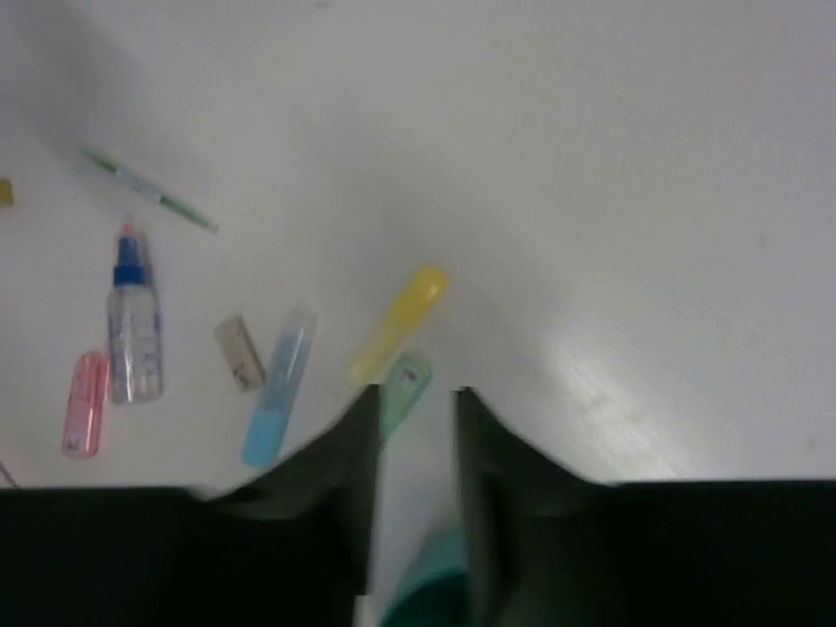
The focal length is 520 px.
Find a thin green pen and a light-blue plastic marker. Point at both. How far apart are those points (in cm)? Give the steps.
Thin green pen: at (135, 182), depth ≈ 41.2 cm
Light-blue plastic marker: at (271, 414), depth ≈ 38.2 cm
Difference across the image ≈ 21.8 cm
Depth difference = 41.2 − 38.2 = 3.0 cm
Distance = √(difference across the image² + depth difference²) = √(21.8² + 3.0²) = 22.0 cm
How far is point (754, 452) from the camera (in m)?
0.33
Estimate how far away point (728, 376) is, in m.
0.34
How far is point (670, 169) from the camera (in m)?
0.34
